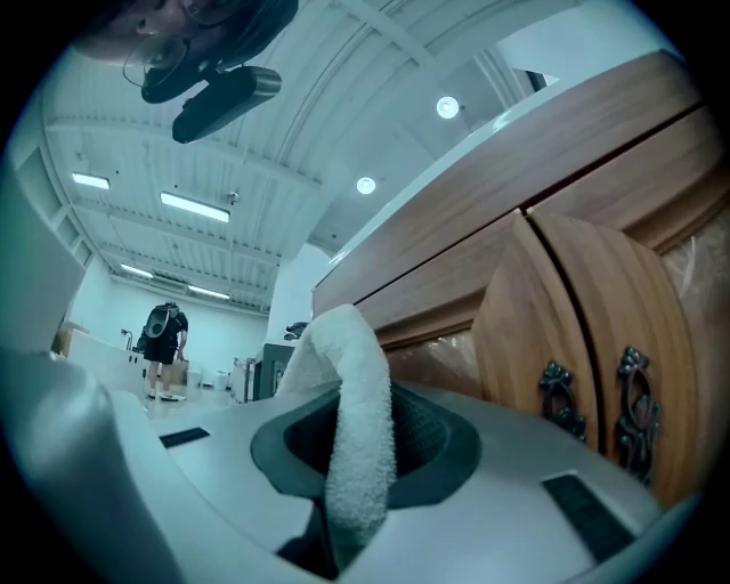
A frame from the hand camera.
the spot at pixel 240,322 camera range: 4869mm
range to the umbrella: umbrella not visible
cloth pixel: 359,388
